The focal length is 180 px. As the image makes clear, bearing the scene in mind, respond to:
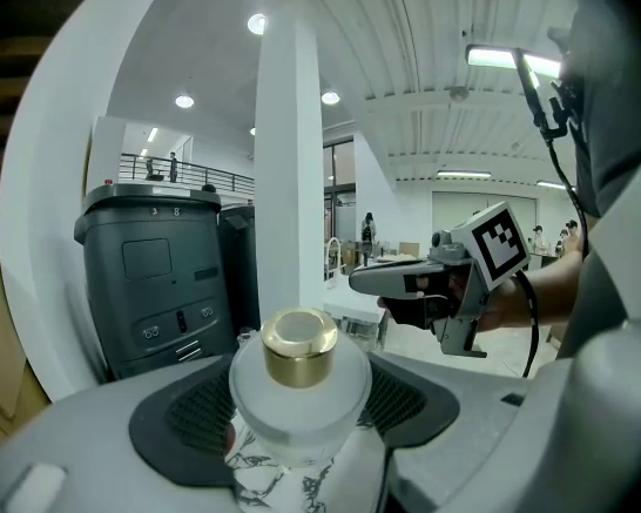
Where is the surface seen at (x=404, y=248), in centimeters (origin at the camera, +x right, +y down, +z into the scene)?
(295.5, -31.3, 603.2)

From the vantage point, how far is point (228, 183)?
6.16 m

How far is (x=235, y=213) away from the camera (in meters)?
0.98

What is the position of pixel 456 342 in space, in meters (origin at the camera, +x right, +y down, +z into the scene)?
(0.177, 0.106, 0.186)

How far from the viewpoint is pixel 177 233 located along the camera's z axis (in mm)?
517

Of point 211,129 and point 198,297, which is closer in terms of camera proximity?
point 198,297

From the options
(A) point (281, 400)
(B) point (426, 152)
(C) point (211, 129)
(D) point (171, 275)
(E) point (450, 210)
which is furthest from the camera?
(E) point (450, 210)

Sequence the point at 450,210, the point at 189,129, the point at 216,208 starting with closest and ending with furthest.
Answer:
the point at 216,208 → the point at 189,129 → the point at 450,210

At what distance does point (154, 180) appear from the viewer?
3749 mm

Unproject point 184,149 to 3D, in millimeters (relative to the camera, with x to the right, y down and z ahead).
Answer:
(-4510, -3792, 4614)

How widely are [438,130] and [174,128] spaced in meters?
6.72

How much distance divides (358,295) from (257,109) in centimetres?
114.4

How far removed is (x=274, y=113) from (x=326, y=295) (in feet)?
3.25

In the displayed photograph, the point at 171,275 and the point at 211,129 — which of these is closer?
the point at 171,275

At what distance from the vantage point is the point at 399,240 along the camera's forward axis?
244.11 inches

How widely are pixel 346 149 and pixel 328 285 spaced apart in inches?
274.84

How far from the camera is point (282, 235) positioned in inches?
26.96

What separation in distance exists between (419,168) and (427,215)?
2042mm

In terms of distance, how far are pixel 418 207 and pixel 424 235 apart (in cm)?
102.1

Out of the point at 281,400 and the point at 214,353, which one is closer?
the point at 281,400

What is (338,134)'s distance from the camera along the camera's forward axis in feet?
19.80

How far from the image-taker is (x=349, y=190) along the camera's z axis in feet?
22.04

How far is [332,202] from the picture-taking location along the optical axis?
7.01 meters
